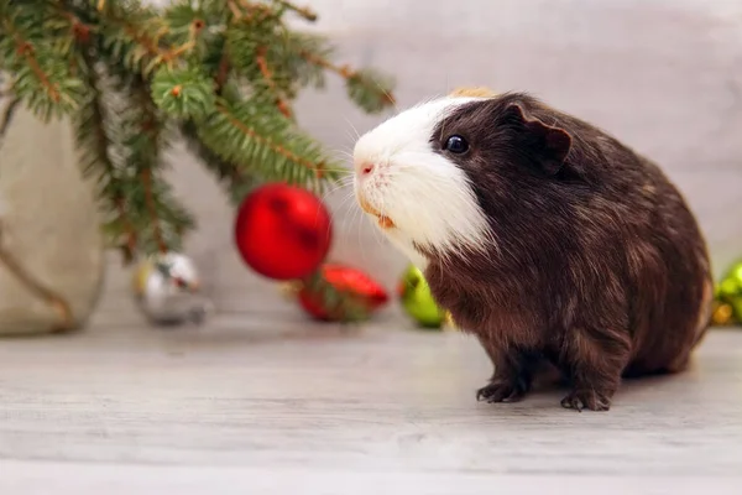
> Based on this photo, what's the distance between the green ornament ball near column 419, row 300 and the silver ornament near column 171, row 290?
Approx. 0.153 meters
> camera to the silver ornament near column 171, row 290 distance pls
Approx. 0.760 meters
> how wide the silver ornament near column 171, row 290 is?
Approx. 0.043 meters
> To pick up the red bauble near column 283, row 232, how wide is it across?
Approx. 0.056 meters
